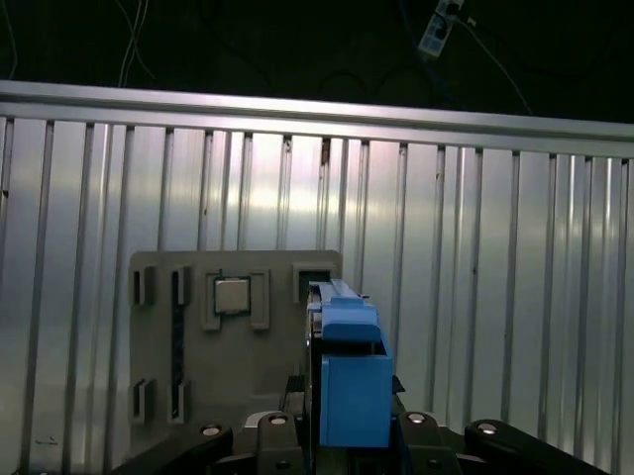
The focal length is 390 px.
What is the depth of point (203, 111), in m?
0.406
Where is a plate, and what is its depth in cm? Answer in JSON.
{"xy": [168, 356], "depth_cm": 38.0}
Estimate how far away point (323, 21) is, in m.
1.247
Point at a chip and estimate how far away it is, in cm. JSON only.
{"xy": [232, 295], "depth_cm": 37.7}
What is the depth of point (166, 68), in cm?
123.2
